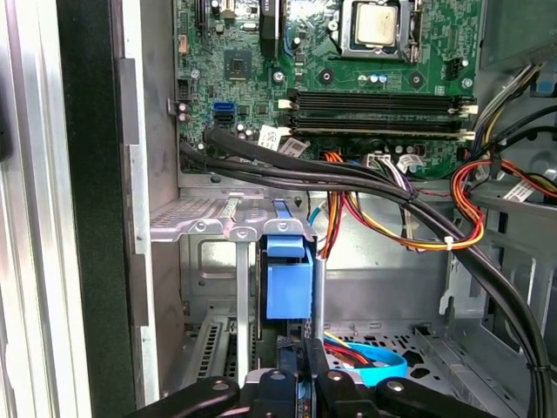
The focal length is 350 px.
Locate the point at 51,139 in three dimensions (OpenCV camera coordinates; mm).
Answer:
(-194, -63, 291)

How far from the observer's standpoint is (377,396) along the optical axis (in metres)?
0.102

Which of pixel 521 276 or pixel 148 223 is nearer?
pixel 148 223

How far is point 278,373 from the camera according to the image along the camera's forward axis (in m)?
0.114

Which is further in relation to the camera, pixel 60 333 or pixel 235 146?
pixel 60 333

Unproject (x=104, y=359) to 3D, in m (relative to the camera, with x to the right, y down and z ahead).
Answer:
(-0.072, 0.060, 0.141)

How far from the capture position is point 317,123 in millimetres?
275

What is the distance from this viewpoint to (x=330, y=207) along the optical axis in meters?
0.238

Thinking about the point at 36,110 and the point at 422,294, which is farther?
the point at 422,294

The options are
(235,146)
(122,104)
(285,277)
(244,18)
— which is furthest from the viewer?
(244,18)

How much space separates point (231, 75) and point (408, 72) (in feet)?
0.474

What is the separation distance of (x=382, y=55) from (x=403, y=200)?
122 millimetres

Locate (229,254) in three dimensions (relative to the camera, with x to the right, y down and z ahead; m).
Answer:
(-0.045, 0.038, 0.312)

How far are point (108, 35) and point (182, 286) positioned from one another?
0.760 feet

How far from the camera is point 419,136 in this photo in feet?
0.901

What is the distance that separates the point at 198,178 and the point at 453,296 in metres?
0.228

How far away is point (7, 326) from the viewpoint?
0.317 meters

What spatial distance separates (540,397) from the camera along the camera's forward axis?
19.6cm

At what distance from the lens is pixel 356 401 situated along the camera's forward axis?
92 millimetres

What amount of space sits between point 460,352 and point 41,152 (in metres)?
0.403

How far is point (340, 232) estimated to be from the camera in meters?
0.318

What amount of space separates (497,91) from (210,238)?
282 millimetres

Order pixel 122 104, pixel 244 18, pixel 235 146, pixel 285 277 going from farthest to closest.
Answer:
pixel 244 18
pixel 235 146
pixel 285 277
pixel 122 104
